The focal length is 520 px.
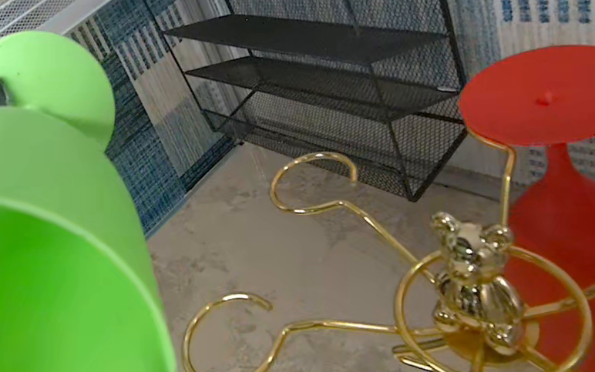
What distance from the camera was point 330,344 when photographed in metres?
0.61

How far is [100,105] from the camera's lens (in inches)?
8.84

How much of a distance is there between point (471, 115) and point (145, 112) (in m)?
0.60

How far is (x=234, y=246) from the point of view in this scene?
74.4 centimetres

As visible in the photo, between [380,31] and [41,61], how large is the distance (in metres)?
0.47

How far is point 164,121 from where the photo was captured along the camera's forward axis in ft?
2.82

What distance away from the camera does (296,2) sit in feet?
2.40

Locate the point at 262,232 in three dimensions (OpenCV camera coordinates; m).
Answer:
(-0.053, 0.060, 0.749)

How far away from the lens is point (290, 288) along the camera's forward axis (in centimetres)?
67.3

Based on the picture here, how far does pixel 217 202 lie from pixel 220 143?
0.581 ft

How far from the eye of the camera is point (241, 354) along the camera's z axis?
2.043 ft

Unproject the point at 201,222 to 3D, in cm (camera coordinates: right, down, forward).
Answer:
(-14.5, 5.3, 79.6)

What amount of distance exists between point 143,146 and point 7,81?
641 millimetres

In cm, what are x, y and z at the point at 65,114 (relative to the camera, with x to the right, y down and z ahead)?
(-10.2, -2.9, 21.6)

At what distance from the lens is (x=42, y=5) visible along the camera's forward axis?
22.97 inches

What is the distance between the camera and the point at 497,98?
1.076 ft
